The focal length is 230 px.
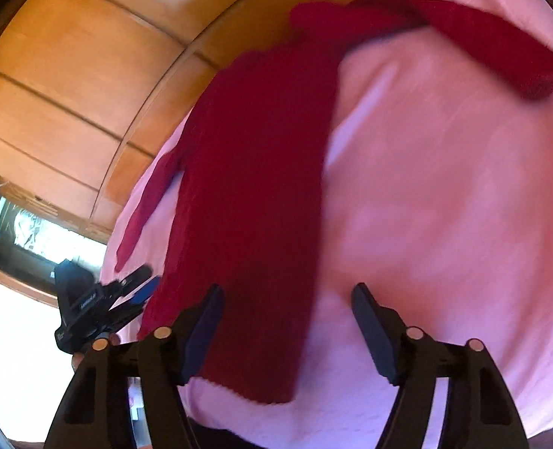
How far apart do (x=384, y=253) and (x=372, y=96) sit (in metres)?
0.146

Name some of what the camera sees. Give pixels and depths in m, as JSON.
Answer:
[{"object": "pink cloth", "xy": [454, 203], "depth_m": 0.107}]

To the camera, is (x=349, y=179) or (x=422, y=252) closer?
(x=422, y=252)

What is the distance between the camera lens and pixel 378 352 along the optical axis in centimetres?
7.6

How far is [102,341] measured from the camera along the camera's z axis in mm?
66

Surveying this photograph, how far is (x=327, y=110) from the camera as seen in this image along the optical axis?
0.200m

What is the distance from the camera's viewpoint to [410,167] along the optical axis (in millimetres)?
136

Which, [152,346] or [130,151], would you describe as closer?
[152,346]

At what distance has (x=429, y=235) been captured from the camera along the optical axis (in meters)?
0.114

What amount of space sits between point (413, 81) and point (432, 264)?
0.165 meters

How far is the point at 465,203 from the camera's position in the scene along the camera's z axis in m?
0.102

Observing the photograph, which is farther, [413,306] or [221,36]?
[221,36]

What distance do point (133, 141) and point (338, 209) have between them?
2.858 ft

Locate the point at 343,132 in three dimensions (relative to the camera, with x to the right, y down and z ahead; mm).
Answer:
(57, -79, 182)

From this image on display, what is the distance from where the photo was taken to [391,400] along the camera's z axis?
0.285 feet

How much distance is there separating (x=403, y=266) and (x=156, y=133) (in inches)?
33.52

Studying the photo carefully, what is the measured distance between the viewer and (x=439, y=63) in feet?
0.457

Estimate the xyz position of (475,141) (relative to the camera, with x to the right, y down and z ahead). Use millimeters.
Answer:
(134, -58, 107)
